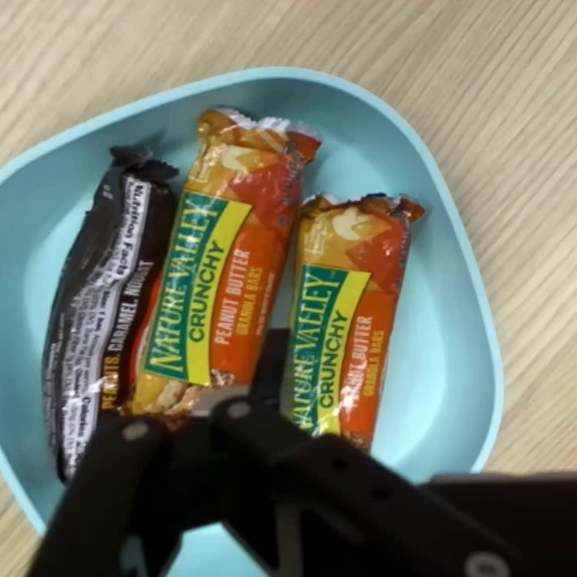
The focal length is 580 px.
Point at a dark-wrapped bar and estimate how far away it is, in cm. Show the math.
Location: (100, 320)
Edges: (55, 465), (146, 150)
Span in the image = sqrt((146 - 55)^2 + (465 - 150)^2) = 328 px
Real span: about 11.8 cm
Depth = focal length * real span / span in the image = 580 * 11.8 / 328 = 20.9 cm
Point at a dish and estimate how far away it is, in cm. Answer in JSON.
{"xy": [15, 240], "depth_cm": 21.4}
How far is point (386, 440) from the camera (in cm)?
25.0
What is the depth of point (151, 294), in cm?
21.5
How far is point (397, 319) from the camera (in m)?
0.242
